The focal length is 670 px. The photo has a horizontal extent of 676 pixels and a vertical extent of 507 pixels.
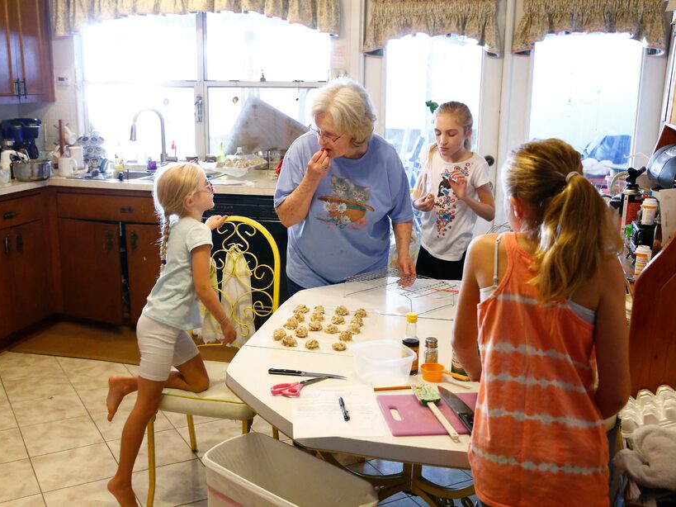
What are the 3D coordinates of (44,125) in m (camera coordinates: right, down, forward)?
(-1.95, -0.85, 4.47)

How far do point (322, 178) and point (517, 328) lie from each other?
1213mm

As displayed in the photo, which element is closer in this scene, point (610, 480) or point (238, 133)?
point (610, 480)

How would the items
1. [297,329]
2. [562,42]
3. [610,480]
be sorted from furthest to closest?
[562,42] → [297,329] → [610,480]

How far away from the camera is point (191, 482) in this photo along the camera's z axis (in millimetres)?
2485

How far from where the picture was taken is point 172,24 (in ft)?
13.9

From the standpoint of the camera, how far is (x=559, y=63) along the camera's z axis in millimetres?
3669

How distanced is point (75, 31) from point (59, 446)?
8.84 feet

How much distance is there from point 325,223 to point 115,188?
76.3 inches

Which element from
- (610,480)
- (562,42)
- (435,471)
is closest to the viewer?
(610,480)

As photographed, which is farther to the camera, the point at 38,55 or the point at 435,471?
the point at 38,55

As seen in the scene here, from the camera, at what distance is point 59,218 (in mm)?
3974

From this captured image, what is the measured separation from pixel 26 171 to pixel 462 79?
2504mm

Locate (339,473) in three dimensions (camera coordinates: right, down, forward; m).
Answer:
(0.00, 0.53, 1.61)

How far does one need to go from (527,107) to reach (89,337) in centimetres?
283

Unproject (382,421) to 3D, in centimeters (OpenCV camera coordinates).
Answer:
(9, 36, 142)

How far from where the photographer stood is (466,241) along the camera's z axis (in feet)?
9.76

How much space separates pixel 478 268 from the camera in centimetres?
124

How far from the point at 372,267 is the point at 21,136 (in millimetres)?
2795

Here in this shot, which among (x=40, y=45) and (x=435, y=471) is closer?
(x=435, y=471)

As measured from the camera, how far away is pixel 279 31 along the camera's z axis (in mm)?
4078

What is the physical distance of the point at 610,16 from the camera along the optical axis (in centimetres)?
346

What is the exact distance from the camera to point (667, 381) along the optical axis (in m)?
1.90
